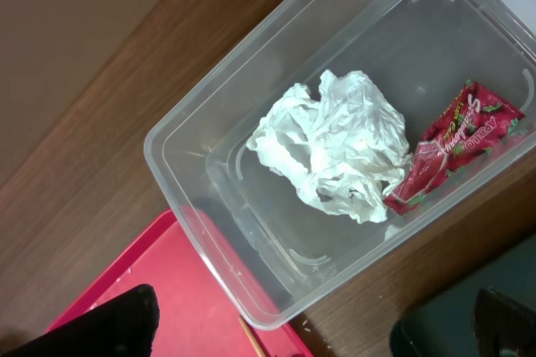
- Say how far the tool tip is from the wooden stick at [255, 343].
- 28.5cm
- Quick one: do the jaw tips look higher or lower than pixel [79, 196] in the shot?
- lower
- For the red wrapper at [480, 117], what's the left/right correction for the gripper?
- right by 14.5cm
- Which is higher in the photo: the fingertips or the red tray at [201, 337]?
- the fingertips
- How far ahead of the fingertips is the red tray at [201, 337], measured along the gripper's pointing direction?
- 18.2cm
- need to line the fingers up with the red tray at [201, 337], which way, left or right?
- left
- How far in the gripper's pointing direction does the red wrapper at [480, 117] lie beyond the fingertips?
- 21.3cm
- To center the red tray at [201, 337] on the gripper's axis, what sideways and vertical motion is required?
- left by 12.5cm and down by 23.3cm
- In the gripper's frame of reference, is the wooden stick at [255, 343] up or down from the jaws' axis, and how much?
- down by 22.3cm
